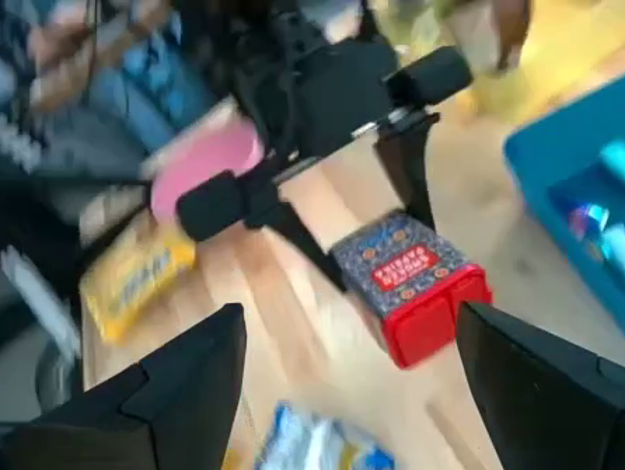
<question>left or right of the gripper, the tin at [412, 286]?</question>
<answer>right</answer>
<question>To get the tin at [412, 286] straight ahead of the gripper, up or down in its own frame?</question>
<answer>down</answer>
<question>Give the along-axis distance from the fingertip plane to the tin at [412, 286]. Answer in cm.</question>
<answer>13.7 cm</answer>
